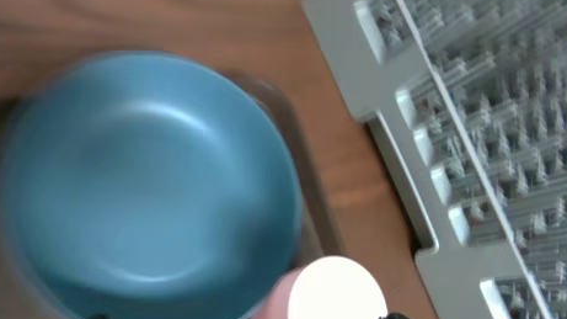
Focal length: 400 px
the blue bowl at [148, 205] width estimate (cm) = 19.9
